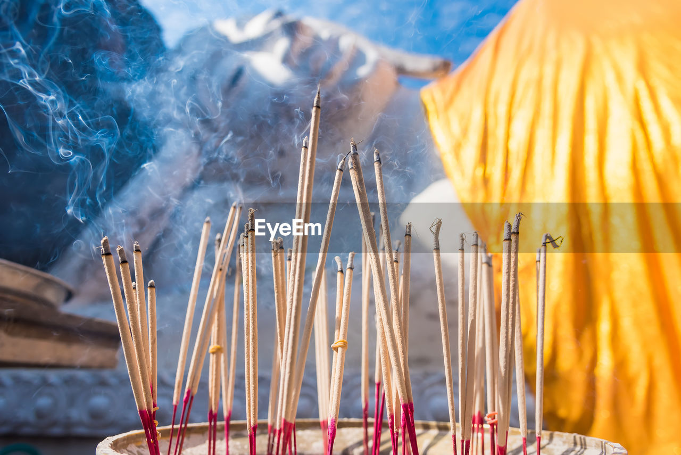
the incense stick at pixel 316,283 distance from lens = 0.36 metres
